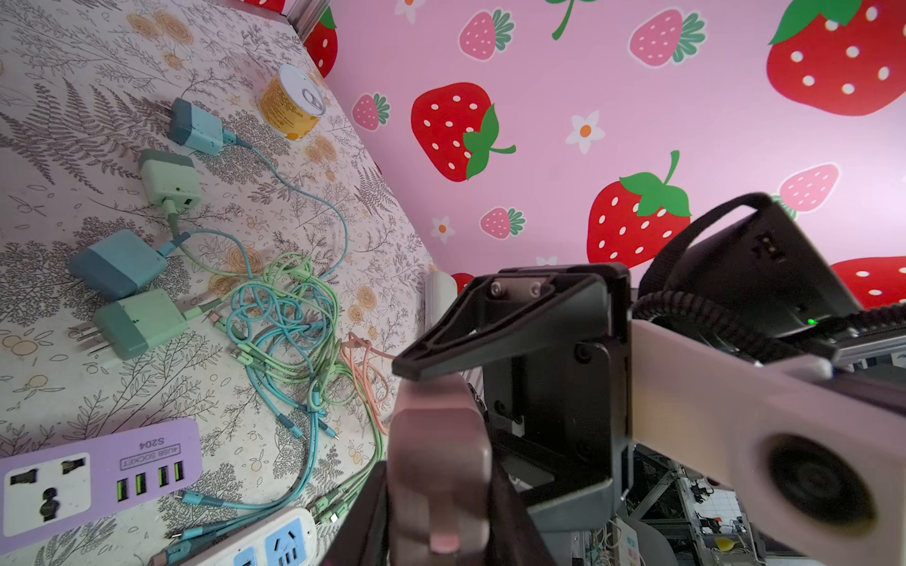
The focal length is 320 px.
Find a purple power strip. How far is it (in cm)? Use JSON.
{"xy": [67, 484], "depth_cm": 20.0}
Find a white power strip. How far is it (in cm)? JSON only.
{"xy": [278, 541], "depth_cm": 28.0}
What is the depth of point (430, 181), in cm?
71.5
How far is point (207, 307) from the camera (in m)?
0.311
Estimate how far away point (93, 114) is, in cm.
30.6
